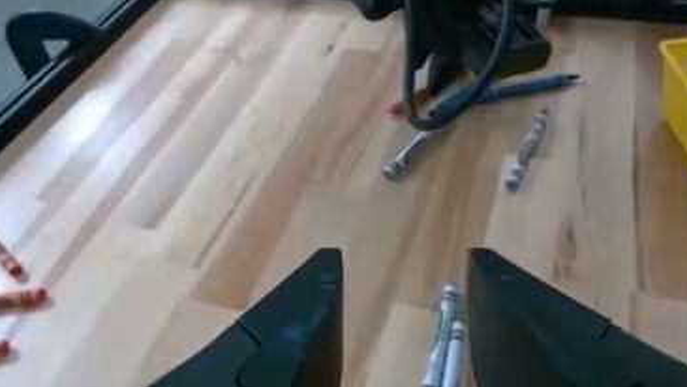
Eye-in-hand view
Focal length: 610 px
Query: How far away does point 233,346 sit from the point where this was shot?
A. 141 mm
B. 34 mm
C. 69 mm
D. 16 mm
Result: C
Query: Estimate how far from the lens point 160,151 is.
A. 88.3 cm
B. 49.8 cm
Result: B
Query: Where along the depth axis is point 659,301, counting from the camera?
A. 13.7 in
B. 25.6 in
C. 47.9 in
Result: A
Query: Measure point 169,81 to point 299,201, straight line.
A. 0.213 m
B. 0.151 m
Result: A
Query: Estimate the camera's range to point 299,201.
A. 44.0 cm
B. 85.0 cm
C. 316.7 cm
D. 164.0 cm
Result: A
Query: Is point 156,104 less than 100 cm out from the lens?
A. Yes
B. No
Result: A
